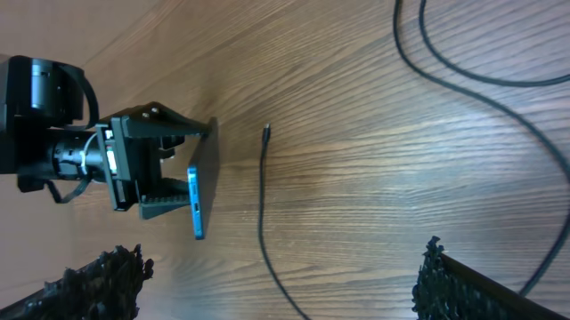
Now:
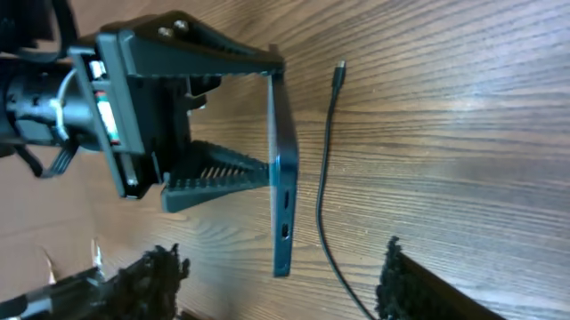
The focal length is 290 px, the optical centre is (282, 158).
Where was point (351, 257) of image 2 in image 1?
[285, 265]
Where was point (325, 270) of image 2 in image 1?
[268, 281]
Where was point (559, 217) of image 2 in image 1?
[395, 211]
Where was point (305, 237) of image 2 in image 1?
[253, 256]
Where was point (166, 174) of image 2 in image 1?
[144, 196]
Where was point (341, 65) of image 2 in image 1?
[267, 126]
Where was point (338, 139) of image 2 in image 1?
[269, 176]
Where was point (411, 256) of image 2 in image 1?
[321, 256]
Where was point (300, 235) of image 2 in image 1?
[250, 254]
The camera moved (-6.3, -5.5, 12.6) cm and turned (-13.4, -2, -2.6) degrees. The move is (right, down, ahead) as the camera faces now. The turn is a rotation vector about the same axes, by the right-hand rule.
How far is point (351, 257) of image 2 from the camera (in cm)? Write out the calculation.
In image 1: (285, 265)
Lens distortion: small
With the camera's turn undone = (285, 265) rotated by (13.4, 2, 2.6) degrees = (292, 193)
Disparity in y = 193 − 257 = -64 px
Pixels from centre = 193 − 158 = 35 px
Depth = (focal length × move down − pixels from centre × move ahead) / disparity = (290 × (-5.5) − 35 × 12.6) / (-64) = (-1595 − 441) / (-64) = -2036 / (-64) = 31.8 cm
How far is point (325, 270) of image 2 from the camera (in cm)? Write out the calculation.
In image 1: (268, 281)
Lens distortion: small
With the camera's turn undone = (268, 281) rotated by (13.4, 2, 2.6) degrees = (275, 206)
Disparity in y = 206 − 270 = -64 px
Pixels from centre = 206 − 158 = 48 px
Depth = (focal length × move down − pixels from centre × move ahead) / disparity = (290 × (-5.5) − 48 × 12.6) / (-64) = (-1595 − 604.8) / (-64) = -2199.8 / (-64) = 34.4 cm
